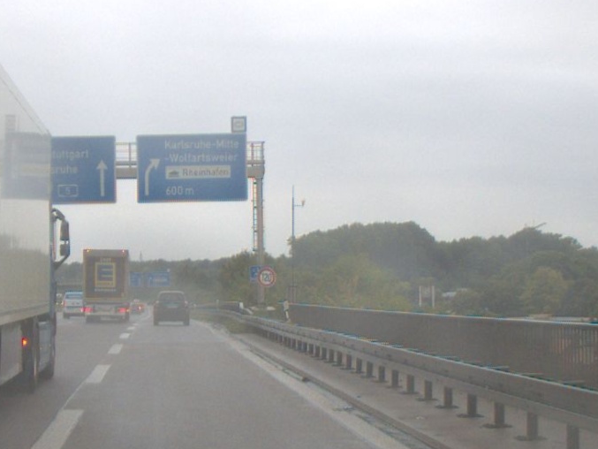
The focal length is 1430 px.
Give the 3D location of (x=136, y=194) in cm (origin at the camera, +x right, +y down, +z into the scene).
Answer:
(-882, -158, 7705)

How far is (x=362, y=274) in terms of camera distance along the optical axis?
56956 millimetres

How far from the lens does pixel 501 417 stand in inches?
606

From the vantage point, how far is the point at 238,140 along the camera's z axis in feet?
256

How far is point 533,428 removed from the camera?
14.2 metres

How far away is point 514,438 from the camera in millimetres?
14055

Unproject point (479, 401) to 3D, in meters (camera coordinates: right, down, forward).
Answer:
(2.09, 1.97, 16.89)

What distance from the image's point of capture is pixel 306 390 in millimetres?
22902

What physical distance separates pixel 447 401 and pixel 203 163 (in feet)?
198

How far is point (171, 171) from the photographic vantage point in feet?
254

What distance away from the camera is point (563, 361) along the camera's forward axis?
16415 millimetres

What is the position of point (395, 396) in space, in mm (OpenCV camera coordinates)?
(1327, 2283, 20047)

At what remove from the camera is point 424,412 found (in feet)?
57.7
